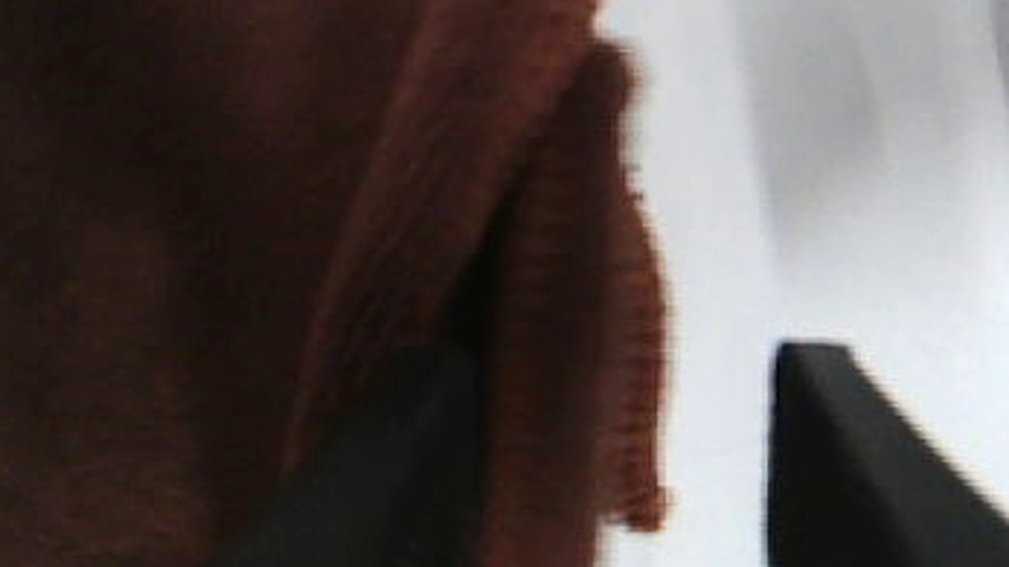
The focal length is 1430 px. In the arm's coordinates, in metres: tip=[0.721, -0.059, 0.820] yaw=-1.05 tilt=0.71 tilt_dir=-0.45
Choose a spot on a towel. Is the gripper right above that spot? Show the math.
Towel: pixel (21, 149)
Going straight down, the gripper lands at: (242, 320)
Offset right in the image ≈ -0.026 m
Offset up in the image ≈ 0.022 m
Image right, in the arm's axes = (cos(yaw), sin(yaw)) = (cos(-1.05), sin(-1.05)) = (0.498, -0.867)
Image up, in the arm's axes = (-sin(yaw), cos(yaw)) = (0.867, 0.498)
Move = offset right × image right + offset up × image up = -0.026 × (0.498, -0.867) + 0.022 × (0.867, 0.498) = (0.006, 0.033) m
Goal = tip + move = (0.721, -0.059) + (0.006, 0.033) = (0.727, -0.026) m
Length of the move = √(0.006² + 0.033²) = 0.034 m
Lined up (within 0.02 m)? 0.034 ≥ 0.02, so no
